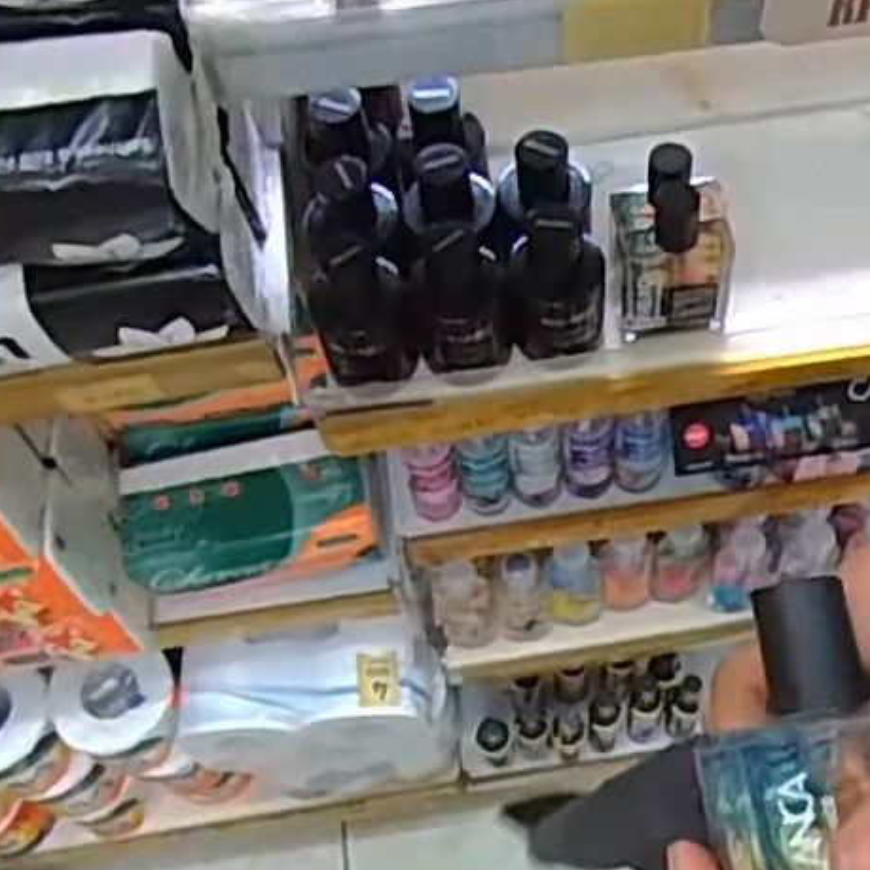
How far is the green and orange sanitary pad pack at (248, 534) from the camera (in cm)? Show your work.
Endpoints: (122, 550), (370, 503)
True size ≈ 18.4 cm
Apparent size = √((370 − 122)² + (550 − 503)²) = 252 px
Focal length ≈ 1190 px
Distance from the camera = focal length × true size / apparent size = 1190 × 18.4 / 252 = 86.9 cm
